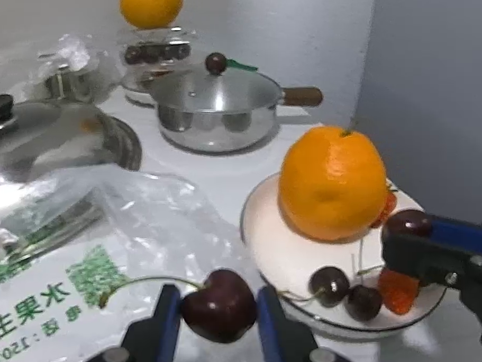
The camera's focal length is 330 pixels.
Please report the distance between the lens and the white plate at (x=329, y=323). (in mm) About 186 mm
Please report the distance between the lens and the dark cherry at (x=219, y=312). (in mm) About 109 mm
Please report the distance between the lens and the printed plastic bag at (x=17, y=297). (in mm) About 228 mm
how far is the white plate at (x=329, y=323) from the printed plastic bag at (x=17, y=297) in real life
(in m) About 0.241 m
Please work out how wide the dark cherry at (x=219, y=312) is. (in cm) About 2.6 cm
